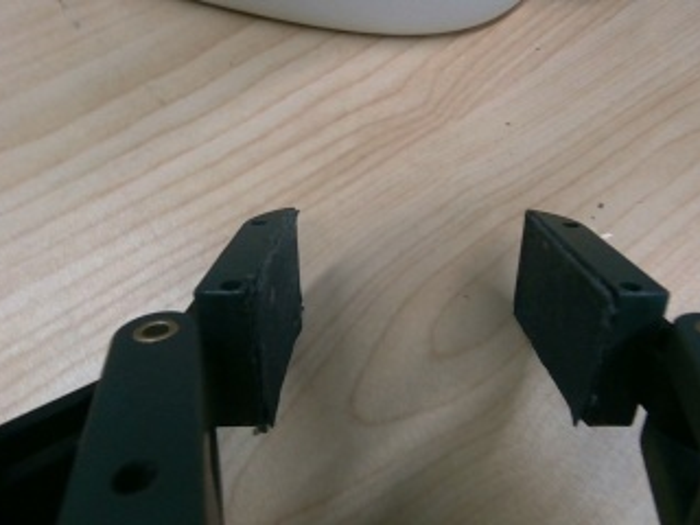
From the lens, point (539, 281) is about 0.088 m away.
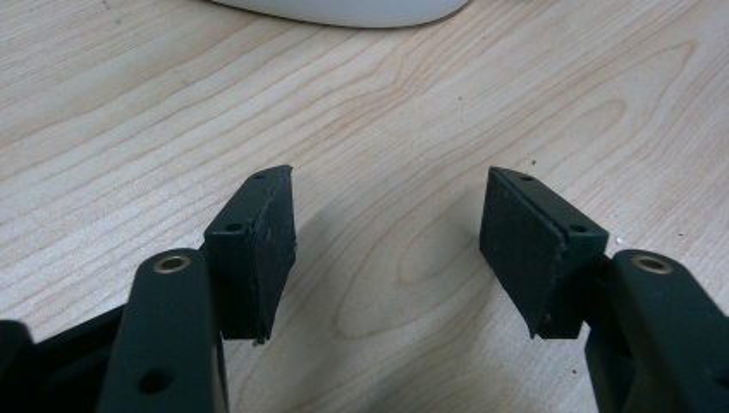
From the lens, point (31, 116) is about 0.124 m away.
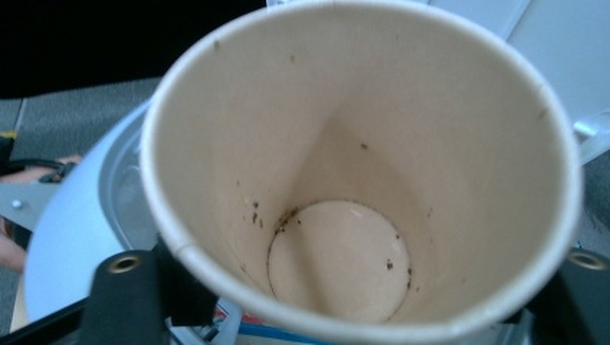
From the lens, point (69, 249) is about 0.108 m away.
